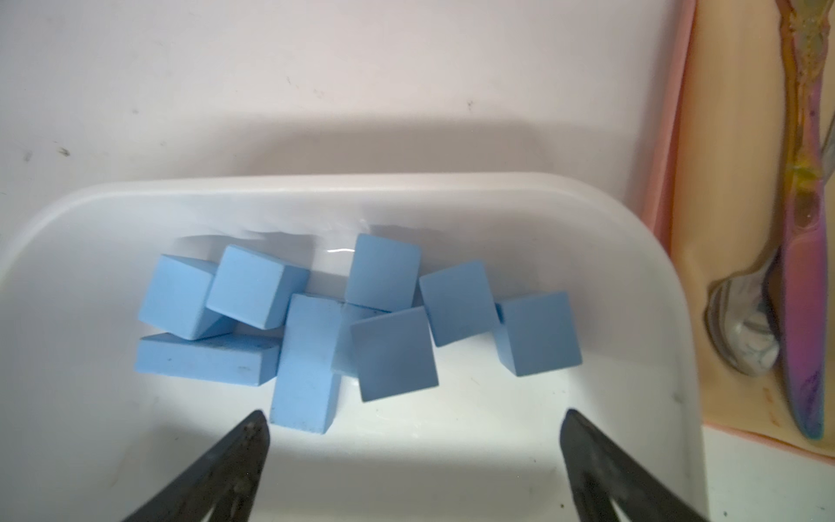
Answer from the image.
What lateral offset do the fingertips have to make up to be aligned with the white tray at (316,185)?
37 millimeters left
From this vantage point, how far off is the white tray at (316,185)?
109 millimeters
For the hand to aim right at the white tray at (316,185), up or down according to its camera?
Up
